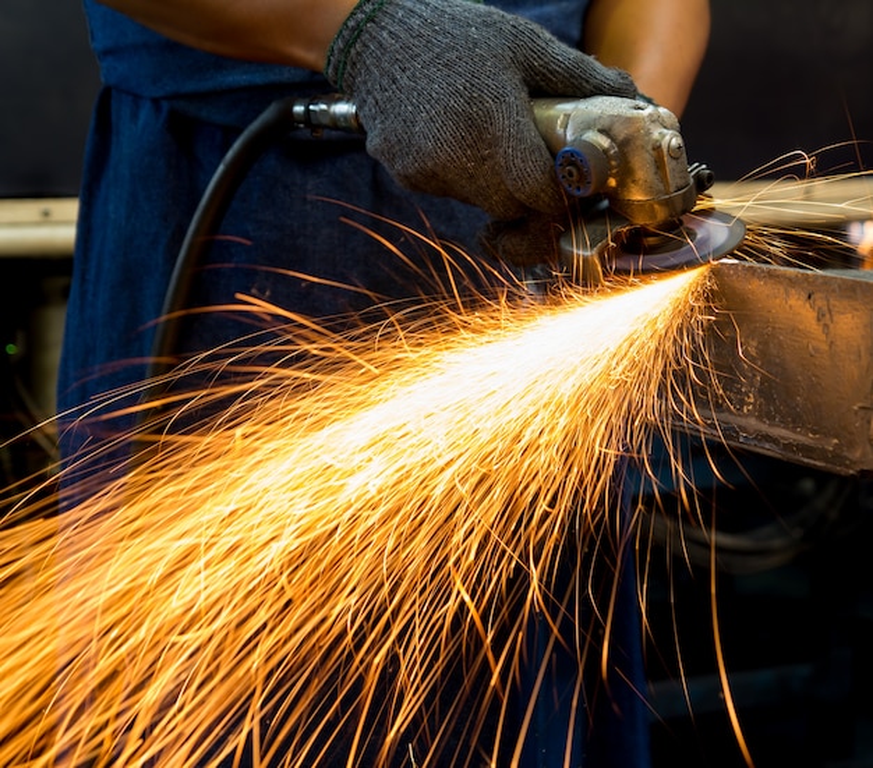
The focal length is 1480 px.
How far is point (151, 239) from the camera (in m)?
1.07
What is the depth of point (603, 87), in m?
0.87
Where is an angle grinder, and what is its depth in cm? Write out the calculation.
Pixel: (629, 188)
Edge pixels: (562, 99), (688, 264)
Size in pixels = √((688 − 562)² + (264 − 99)²) = 208 px
True size ≈ 11.5 cm
Depth = focal length × true size / size in pixels = 1480 × 11.5 / 208 = 81.8 cm
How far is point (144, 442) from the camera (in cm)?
102.6
